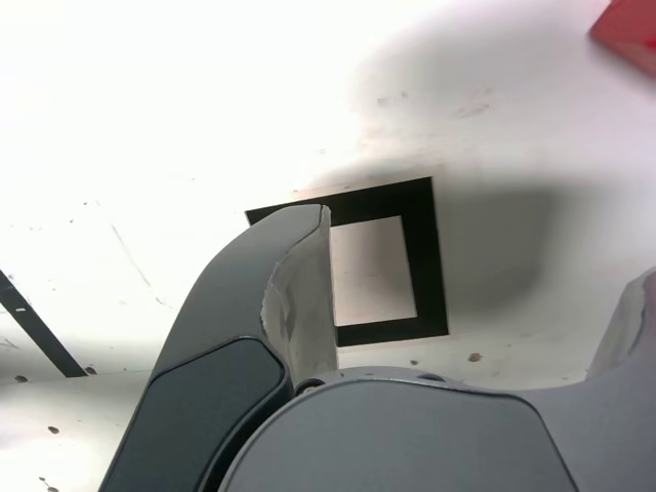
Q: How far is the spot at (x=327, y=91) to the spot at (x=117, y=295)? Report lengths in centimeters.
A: I get 18.4 centimeters.
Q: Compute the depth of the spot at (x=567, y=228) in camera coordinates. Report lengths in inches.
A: About 7.9 inches.
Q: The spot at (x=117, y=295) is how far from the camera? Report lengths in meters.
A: 0.253 meters or so.
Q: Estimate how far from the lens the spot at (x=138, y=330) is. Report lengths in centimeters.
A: Roughly 26.8 centimeters from the viewpoint.
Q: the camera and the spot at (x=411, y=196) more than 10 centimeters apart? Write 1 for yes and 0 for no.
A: 1
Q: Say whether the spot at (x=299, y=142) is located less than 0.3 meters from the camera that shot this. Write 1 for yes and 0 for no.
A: 1
